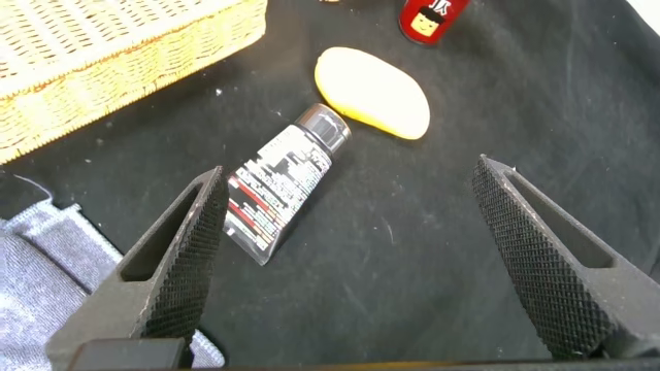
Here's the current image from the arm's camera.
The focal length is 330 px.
Input: How far does the camera sit from the surface at 41,280? Roughly is fine.
Output: 20 centimetres.
Input: Are the camera and the surface at 453,298 separated by more than 60 centimetres? Return a boolean.
Output: False
Input: camera to the surface at 513,25 distance pls
Roughly is fine.
Output: 46 centimetres.
